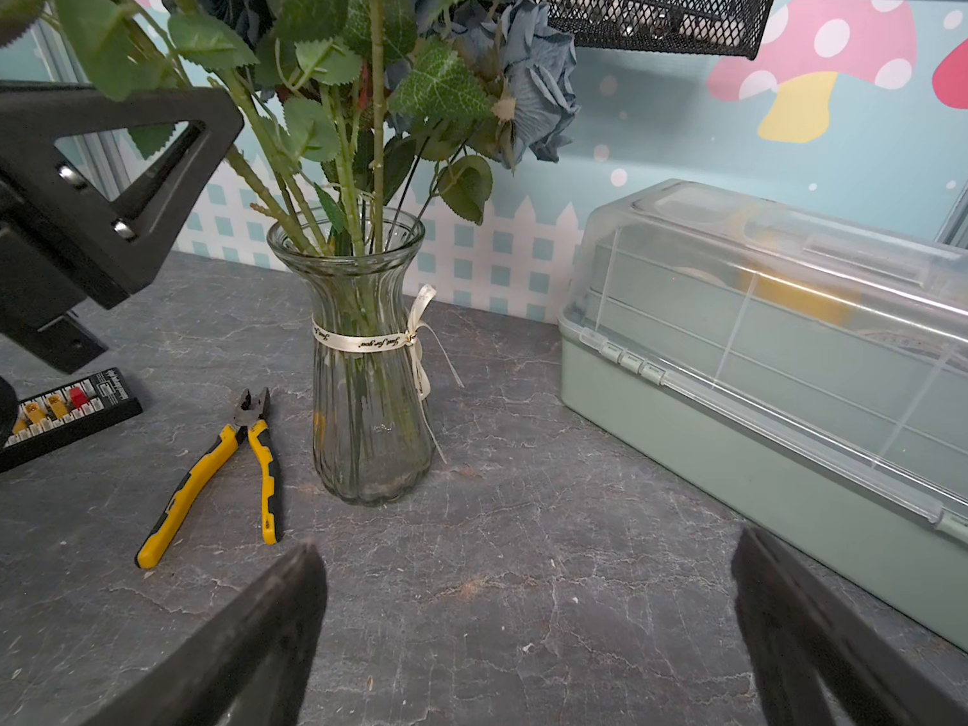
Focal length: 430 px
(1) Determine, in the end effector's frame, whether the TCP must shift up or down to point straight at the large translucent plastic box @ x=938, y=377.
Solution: down
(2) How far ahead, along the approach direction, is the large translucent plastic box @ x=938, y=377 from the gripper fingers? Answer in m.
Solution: 0.167 m
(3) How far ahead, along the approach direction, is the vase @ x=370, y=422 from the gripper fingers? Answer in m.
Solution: 0.201 m
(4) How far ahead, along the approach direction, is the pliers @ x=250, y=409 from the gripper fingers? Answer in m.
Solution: 0.297 m
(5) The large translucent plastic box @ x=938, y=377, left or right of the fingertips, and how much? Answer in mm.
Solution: 259 mm right
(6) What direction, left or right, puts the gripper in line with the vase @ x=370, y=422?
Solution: left
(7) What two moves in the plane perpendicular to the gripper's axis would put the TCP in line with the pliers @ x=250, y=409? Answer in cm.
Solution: 28.0 cm left, 17.6 cm down
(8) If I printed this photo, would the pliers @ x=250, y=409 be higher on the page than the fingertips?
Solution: yes
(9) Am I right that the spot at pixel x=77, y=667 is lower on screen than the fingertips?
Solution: yes
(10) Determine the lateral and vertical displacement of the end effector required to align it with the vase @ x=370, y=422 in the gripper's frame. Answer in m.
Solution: 0.116 m left, 0.116 m down
